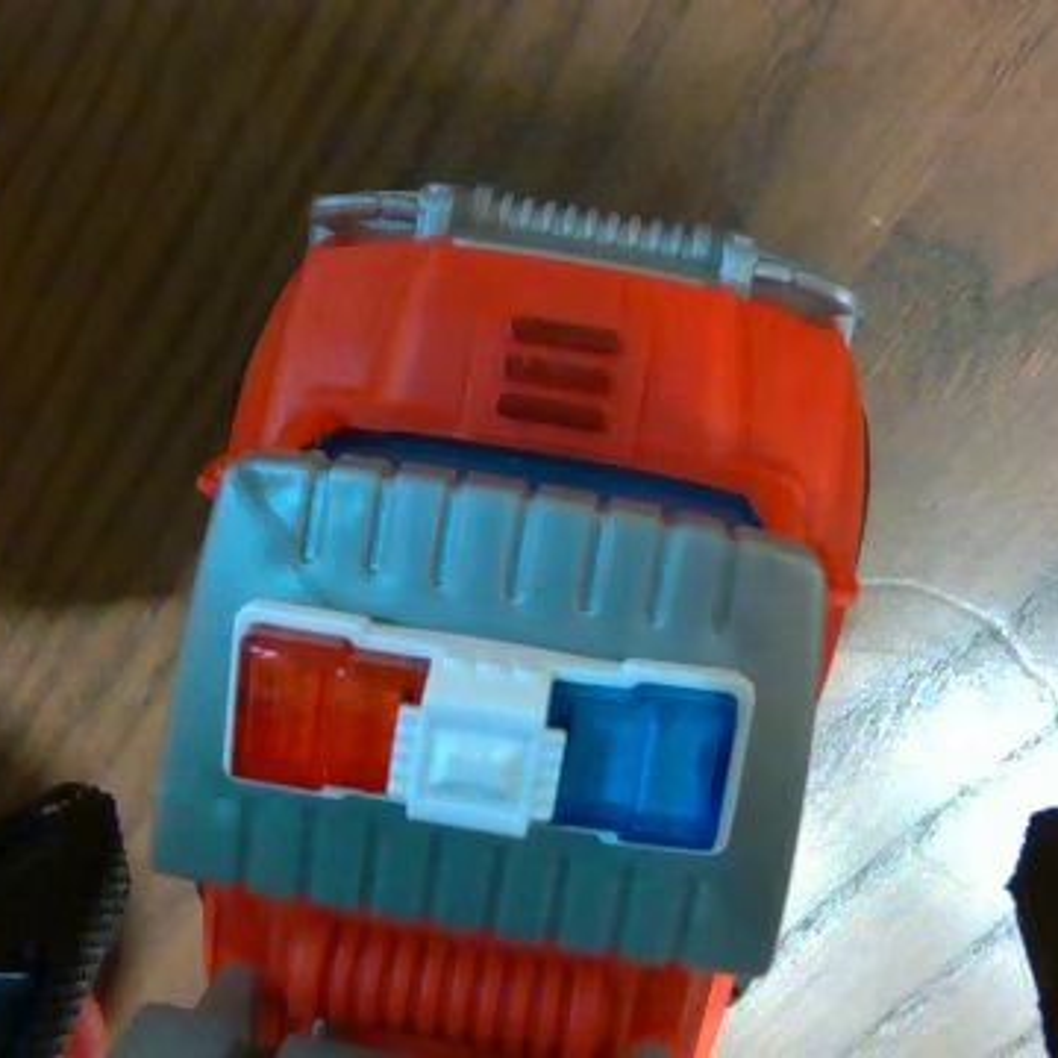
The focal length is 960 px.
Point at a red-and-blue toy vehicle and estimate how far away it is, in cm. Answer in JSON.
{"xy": [527, 568], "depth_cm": 6.7}
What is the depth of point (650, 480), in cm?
7.3
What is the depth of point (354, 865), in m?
0.070
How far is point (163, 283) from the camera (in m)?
0.119
